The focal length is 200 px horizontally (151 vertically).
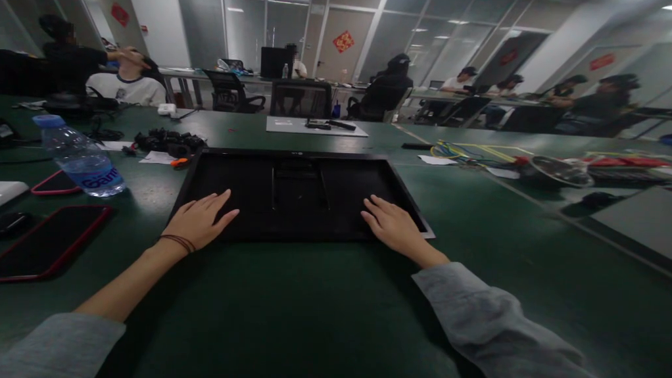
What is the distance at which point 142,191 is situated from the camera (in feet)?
1.226

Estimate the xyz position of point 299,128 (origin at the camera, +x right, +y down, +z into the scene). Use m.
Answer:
(-0.179, -0.377, 0.944)

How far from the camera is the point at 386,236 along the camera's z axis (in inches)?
14.43

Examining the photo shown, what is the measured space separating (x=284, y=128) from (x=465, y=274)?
0.879m

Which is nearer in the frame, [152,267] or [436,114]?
[152,267]

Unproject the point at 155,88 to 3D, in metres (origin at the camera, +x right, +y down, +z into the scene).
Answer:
(-1.292, -0.971, 1.198)

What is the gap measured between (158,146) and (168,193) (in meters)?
0.278

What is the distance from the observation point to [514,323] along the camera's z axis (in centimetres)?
27.0

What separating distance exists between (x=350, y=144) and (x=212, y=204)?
71.0 cm

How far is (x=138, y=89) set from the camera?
1.166 metres

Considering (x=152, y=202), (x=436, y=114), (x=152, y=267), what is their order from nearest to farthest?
(x=152, y=267), (x=152, y=202), (x=436, y=114)

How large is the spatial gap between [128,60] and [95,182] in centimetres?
177.1

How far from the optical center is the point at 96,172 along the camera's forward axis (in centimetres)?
29.1

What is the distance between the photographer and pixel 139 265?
0.199m

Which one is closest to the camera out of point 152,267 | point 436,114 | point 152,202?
point 152,267

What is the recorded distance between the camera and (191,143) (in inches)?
21.92

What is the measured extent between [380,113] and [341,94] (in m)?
4.017

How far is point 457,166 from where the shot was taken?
2.887 feet

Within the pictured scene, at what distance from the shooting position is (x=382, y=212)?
41.4cm

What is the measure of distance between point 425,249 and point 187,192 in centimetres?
42.3

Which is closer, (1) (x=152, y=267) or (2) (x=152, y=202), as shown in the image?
(1) (x=152, y=267)

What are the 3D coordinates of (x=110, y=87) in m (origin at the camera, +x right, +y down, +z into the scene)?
(-1.616, -0.987, 1.119)
